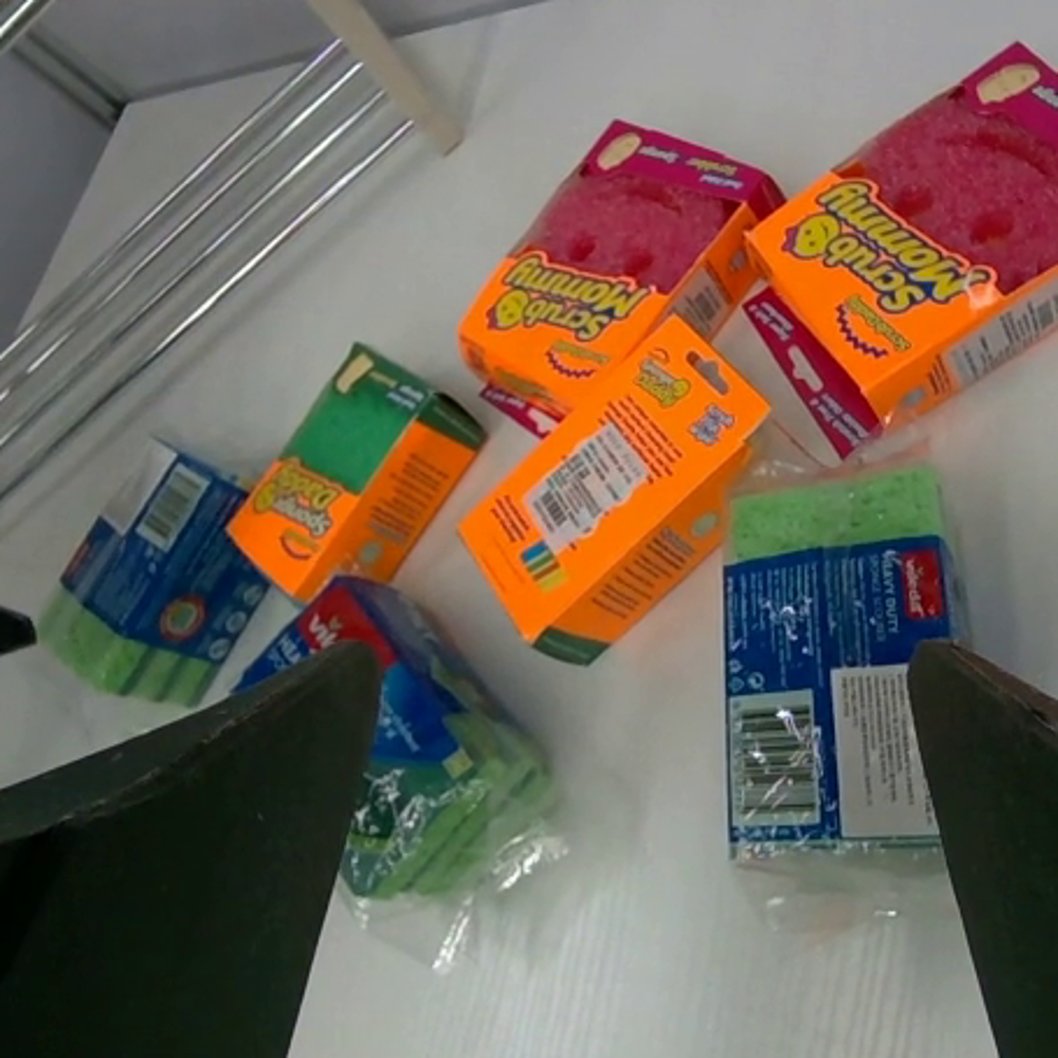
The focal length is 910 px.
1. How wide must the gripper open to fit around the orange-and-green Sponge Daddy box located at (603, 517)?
81 mm.
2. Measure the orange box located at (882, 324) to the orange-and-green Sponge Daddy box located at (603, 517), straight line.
130 mm.
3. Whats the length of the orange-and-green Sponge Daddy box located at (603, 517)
130 mm.
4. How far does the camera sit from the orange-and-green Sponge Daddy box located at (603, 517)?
359 mm.
